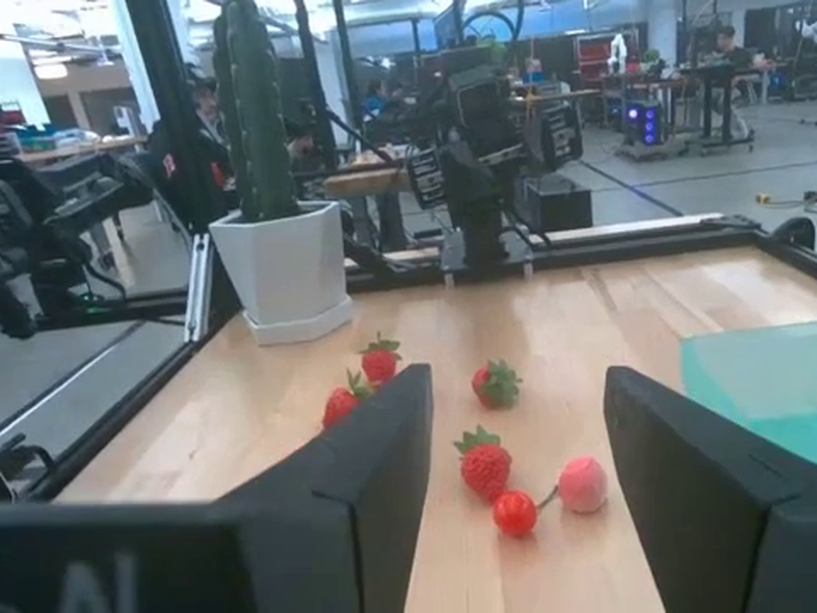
1. Measuring in pixels up from the bottom edge of the photo, is the small red strawberry at <496, 382> at a greater height than the small red round fruit at <514, 508>?
Yes
2. Which vertical rule-of-thirds line is the pink fruit at <582, 479> farther from: left or right?
Left
